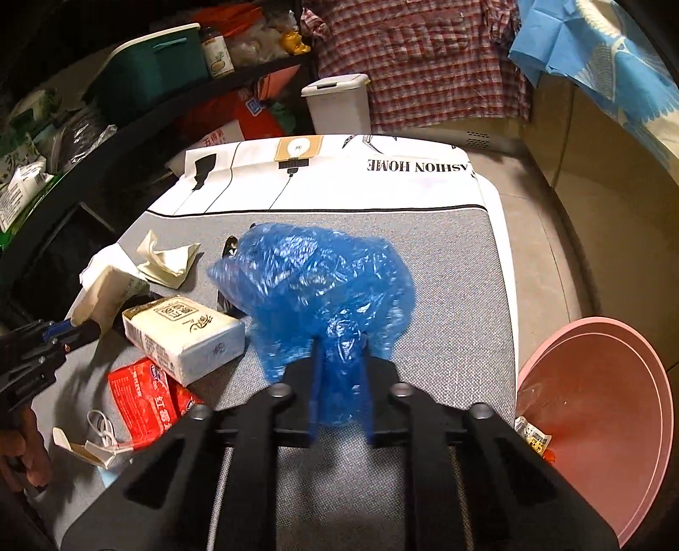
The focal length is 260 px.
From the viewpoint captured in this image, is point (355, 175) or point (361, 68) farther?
point (361, 68)

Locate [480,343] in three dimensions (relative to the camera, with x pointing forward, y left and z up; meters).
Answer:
(0.121, -0.075, -0.035)

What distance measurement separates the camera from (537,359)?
0.471 ft

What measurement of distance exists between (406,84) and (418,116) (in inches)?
5.53

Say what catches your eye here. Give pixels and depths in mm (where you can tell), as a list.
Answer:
- grey table [445,271]: 157 mm
- crumpled blue plastic bag [322,279]: 120 mm
- pink round basin [602,407]

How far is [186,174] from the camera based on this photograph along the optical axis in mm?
363

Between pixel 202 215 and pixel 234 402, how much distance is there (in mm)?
232

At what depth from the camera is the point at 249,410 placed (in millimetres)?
67

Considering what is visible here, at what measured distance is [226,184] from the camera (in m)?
0.313

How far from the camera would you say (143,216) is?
0.972ft

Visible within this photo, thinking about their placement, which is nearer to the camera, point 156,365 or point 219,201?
point 156,365

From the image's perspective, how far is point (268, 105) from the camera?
0.697 meters

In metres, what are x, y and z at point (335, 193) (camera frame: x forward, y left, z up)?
(0.247, 0.004, 0.083)

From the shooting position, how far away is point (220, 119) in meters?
0.543

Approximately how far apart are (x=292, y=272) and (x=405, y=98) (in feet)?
3.228

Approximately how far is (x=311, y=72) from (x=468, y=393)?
1113 mm

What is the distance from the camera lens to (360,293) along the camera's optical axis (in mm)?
121
